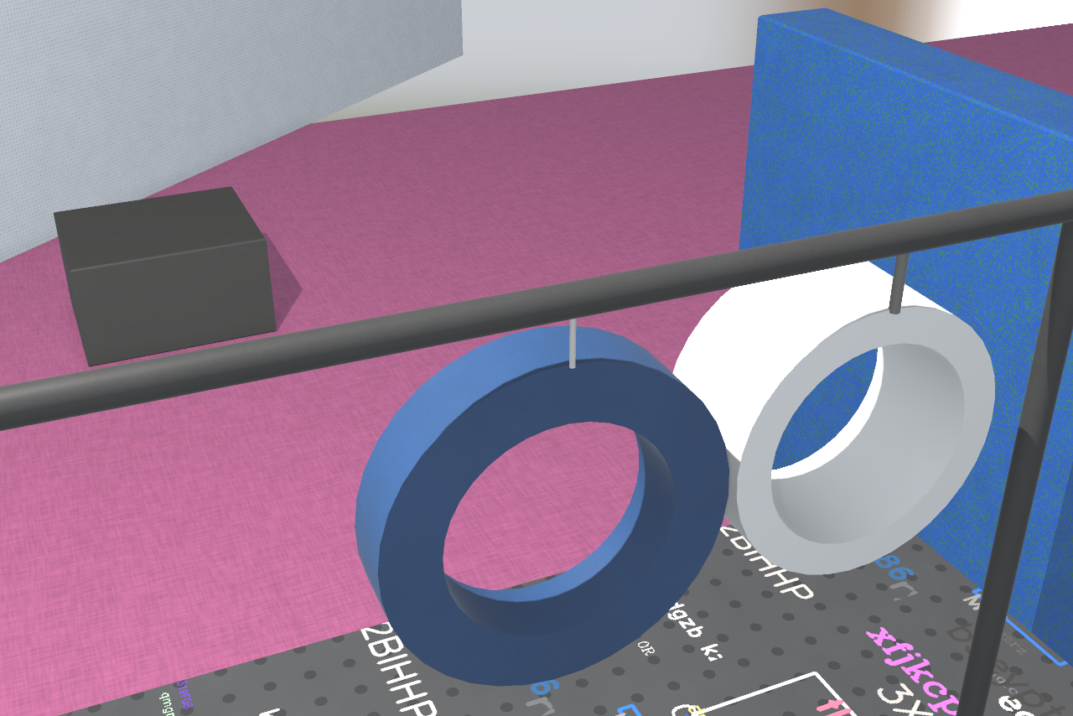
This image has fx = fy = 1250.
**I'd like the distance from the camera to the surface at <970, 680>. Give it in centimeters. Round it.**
About 49 centimetres.

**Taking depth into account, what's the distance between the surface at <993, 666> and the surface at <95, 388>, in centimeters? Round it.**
About 36 centimetres.

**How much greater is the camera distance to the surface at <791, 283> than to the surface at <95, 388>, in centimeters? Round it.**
About 12 centimetres.

